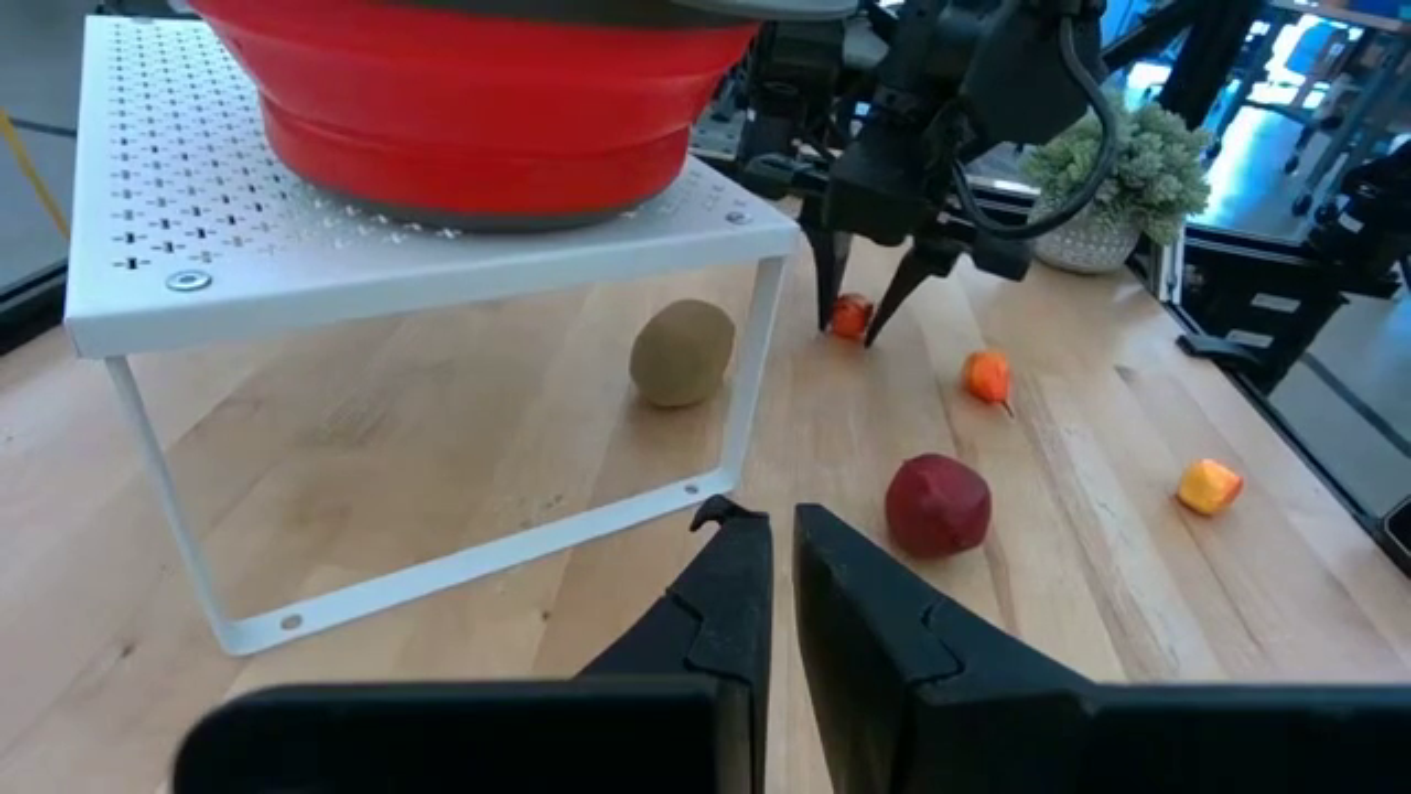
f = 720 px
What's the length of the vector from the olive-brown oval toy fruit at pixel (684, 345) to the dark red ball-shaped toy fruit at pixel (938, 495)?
14.6 cm
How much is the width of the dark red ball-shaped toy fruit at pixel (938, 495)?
4.5 cm
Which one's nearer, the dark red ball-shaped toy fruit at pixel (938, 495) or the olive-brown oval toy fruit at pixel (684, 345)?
the dark red ball-shaped toy fruit
